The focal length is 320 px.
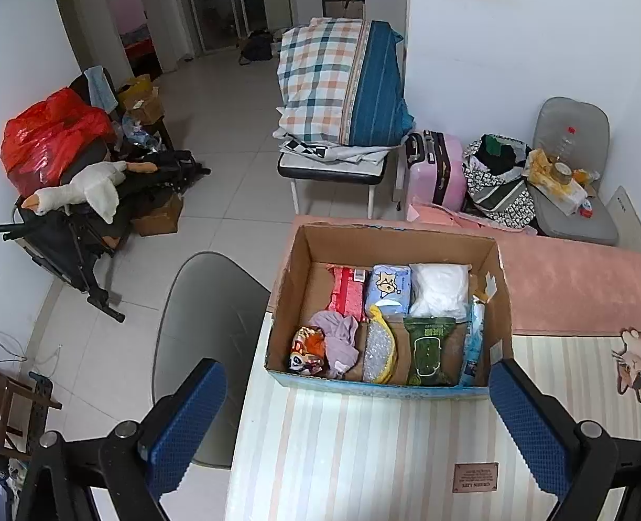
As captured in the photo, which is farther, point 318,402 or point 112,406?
point 112,406

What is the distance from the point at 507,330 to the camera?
403mm

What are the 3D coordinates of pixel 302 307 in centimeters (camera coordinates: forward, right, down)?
(56.8, -3.3, 8.4)

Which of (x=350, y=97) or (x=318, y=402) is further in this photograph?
(x=350, y=97)

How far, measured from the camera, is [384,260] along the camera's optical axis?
0.58 m

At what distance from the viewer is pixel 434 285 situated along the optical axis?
1.640 ft

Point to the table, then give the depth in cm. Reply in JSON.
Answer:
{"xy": [354, 460], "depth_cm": 41.7}

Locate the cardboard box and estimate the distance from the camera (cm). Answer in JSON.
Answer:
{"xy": [295, 277], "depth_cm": 53.5}

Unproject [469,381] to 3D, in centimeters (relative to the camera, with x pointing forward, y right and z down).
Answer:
(42.6, 22.3, 18.5)

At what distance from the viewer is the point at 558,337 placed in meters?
0.47

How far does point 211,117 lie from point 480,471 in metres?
2.88

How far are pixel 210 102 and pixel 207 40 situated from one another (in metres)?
2.07

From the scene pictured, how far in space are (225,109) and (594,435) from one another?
9.800ft

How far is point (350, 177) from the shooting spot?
122.6 centimetres

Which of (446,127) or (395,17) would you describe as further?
(395,17)

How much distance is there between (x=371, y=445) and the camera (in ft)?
1.40

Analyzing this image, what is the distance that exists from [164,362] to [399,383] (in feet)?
1.18

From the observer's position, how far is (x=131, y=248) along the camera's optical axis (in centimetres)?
171.8

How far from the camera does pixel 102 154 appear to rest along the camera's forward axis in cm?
141.0
